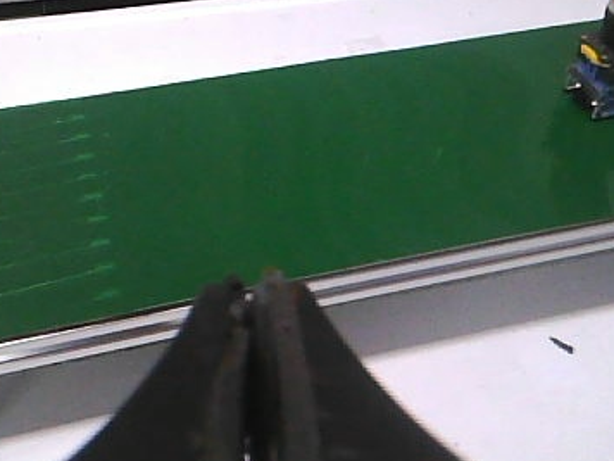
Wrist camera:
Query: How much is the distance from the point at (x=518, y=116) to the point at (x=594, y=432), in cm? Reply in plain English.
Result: Straight-line distance, the point at (x=518, y=116) to the point at (x=594, y=432): 15.9 centimeters.
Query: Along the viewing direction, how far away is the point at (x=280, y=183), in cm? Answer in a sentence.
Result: The point at (x=280, y=183) sits 41.2 centimeters from the camera.
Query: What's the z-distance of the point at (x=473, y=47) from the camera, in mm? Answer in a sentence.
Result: The distance between the lens and the point at (x=473, y=47) is 496 millimeters.
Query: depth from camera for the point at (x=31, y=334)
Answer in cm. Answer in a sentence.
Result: The estimated depth of the point at (x=31, y=334) from the camera is 34.5 centimeters.
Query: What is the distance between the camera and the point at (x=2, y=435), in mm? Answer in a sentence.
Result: In camera coordinates, the point at (x=2, y=435) has a depth of 388 millimeters.
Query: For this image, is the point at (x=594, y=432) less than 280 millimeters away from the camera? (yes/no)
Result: No
